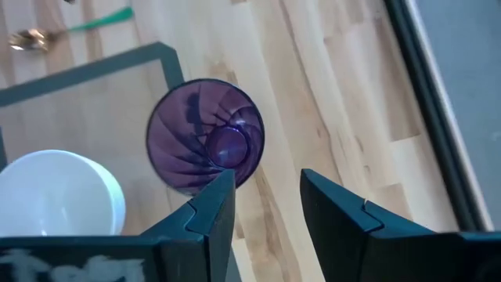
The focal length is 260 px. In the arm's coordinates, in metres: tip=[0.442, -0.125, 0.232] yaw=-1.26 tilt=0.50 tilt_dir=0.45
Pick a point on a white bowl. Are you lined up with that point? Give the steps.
White bowl: at (63, 200)
Spot straight below the gripper: (269, 177)
Error right in the image ≈ -0.266 m
Error up in the image ≈ -0.032 m
Image right, in the arm's axes = (cos(yaw), sin(yaw)) = (cos(-1.26), sin(-1.26)) = (0.306, -0.952)
Image up, in the arm's axes = (-sin(yaw), cos(yaw)) = (0.952, 0.306)
Move = error right × image right + error up × image up = -0.266 × (0.306, -0.952) + (-0.032) × (0.952, 0.306) = (-0.112, 0.243) m
New position = tip + move = (0.442, -0.125) + (-0.112, 0.243) = (0.330, 0.118) m
Length of the move = √((-0.112)² + 0.243²) = 0.268 m
Lined up (within 0.02 m)? 0.268 ≥ 0.02, so no
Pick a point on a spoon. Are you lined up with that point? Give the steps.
Spoon: at (34, 38)
Spot straight below the gripper: (269, 177)
Error right in the image ≈ -0.339 m
Error up in the image ≈ 0.196 m
Image right, in the arm's axes = (cos(yaw), sin(yaw)) = (cos(-1.26), sin(-1.26)) = (0.306, -0.952)
Image up, in the arm's axes = (-sin(yaw), cos(yaw)) = (0.952, 0.306)
Move = error right × image right + error up × image up = -0.339 × (0.306, -0.952) + 0.196 × (0.952, 0.306) = (0.083, 0.383) m
New position = tip + move = (0.442, -0.125) + (0.083, 0.383) = (0.525, 0.258) m
Length of the move = √(0.083² + 0.383²) = 0.392 m
Lined up (within 0.02 m)? 0.392 ≥ 0.02, so no
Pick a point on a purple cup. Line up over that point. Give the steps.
Purple cup: at (206, 126)
Spot straight below the gripper: (269, 177)
Error right in the image ≈ -0.048 m
Error up in the image ≈ 0.040 m
Image right, in the arm's axes = (cos(yaw), sin(yaw)) = (cos(-1.26), sin(-1.26)) = (0.306, -0.952)
Image up, in the arm's axes = (-sin(yaw), cos(yaw)) = (0.952, 0.306)
Move = error right × image right + error up × image up = -0.048 × (0.306, -0.952) + 0.040 × (0.952, 0.306) = (0.023, 0.058) m
New position = tip + move = (0.442, -0.125) + (0.023, 0.058) = (0.465, -0.067) m
Length of the move = √(0.023² + 0.058²) = 0.062 m
Already lined up (within 0.02 m)? 0.062 ≥ 0.02, so no
